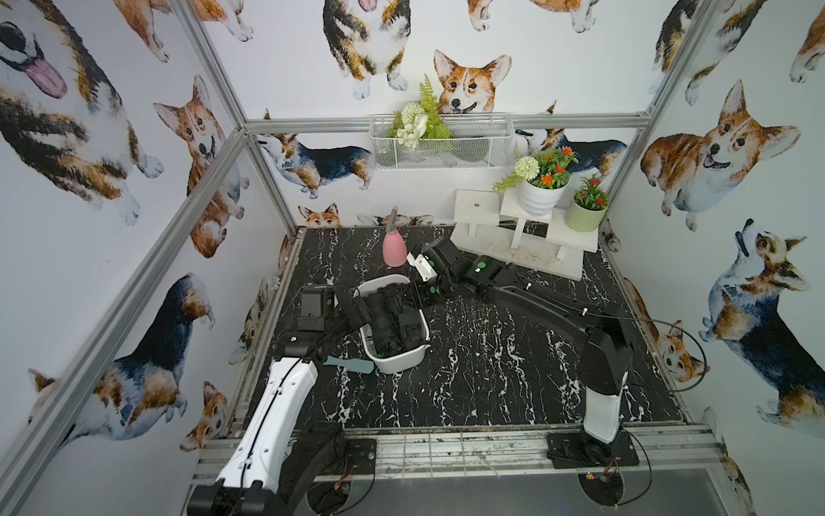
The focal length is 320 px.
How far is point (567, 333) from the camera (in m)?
0.508
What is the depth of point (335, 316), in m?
0.690
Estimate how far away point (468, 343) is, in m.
0.935
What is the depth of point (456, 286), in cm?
60.7
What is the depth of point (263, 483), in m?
0.395
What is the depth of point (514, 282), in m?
0.568
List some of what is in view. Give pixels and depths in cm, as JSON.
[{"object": "green pot red flowers", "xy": [585, 210], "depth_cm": 94.2}]
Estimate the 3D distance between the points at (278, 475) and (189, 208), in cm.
58.3
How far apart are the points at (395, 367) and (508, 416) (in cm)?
31.5
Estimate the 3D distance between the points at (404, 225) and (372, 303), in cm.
50.8
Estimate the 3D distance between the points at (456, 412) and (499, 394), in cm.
12.3
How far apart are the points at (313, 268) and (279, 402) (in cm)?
70.8
